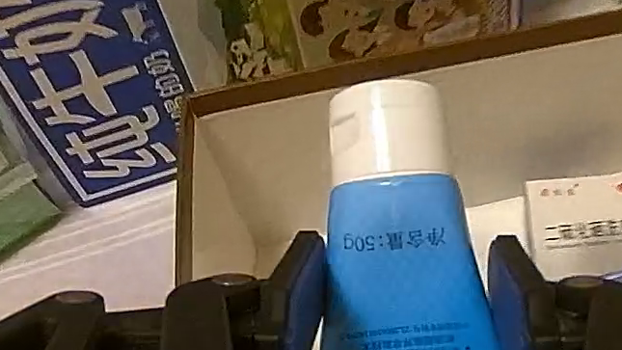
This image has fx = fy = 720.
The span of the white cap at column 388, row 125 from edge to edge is 1.0 in.
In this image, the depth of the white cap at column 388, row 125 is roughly 6.1 in.
